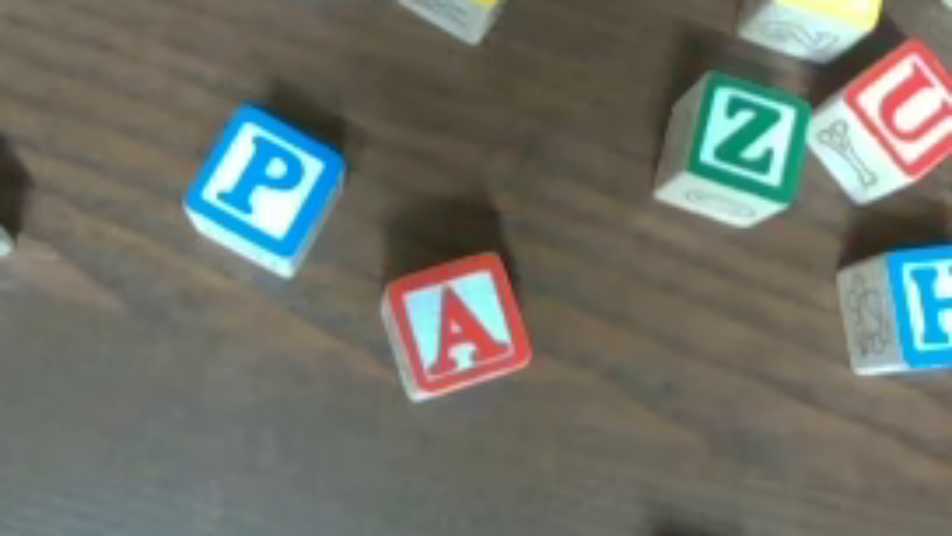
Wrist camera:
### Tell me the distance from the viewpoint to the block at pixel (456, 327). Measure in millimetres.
roughly 277 millimetres

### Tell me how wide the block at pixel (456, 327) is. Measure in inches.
roughly 1.2 inches

